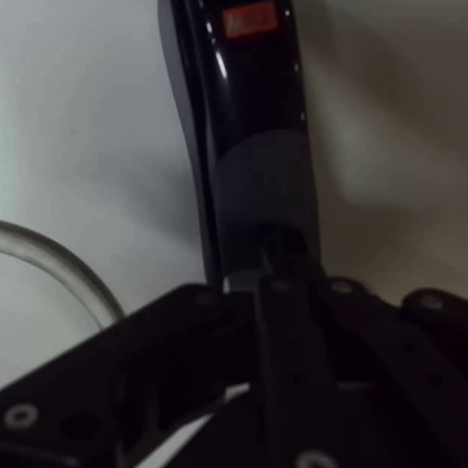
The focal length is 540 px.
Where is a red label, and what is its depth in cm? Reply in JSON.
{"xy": [251, 21], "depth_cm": 15.5}
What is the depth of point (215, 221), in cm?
17.4
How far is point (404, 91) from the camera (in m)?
0.212
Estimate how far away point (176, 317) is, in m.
0.113
